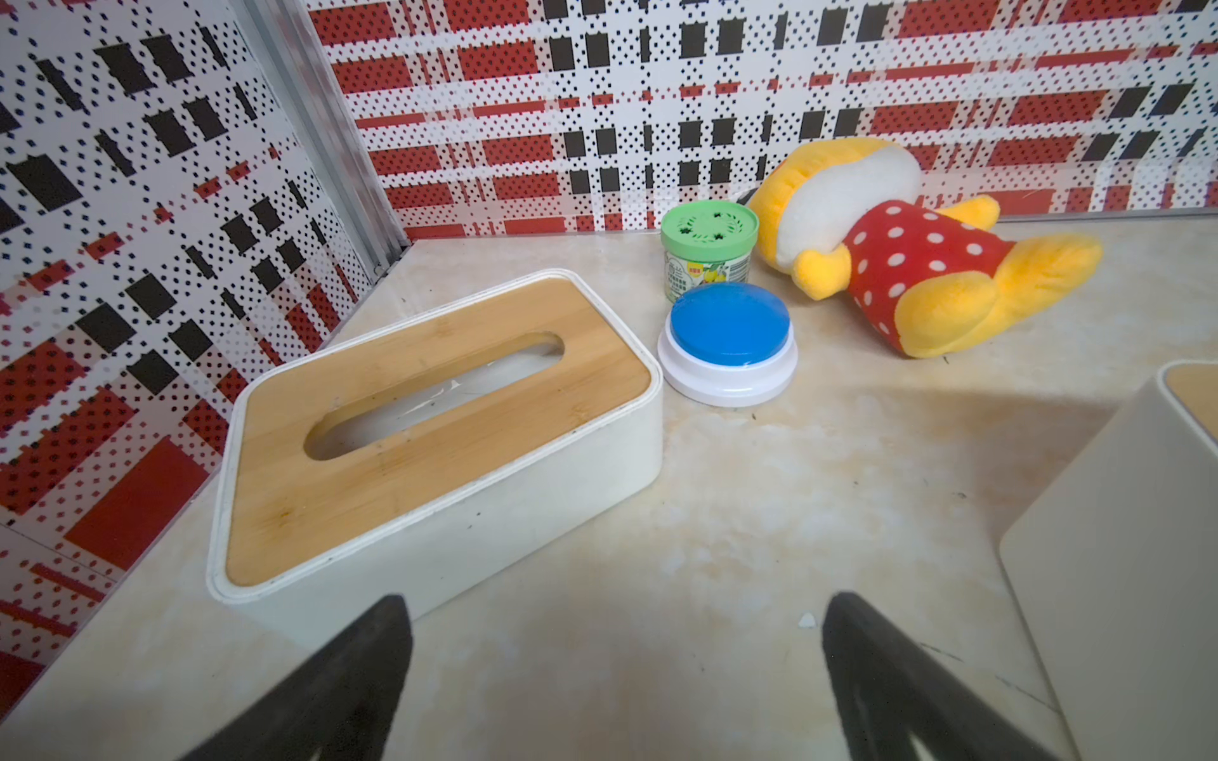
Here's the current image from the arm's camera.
Is the width of the blue disc located at (729, 318) greater than 10 cm? Return JSON.
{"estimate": false}
Judging by the photo, is the blue disc located at (729, 318) more to the left or more to the right than the yellow plush toy located at (941, 283)? Return JSON.
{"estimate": "left"}
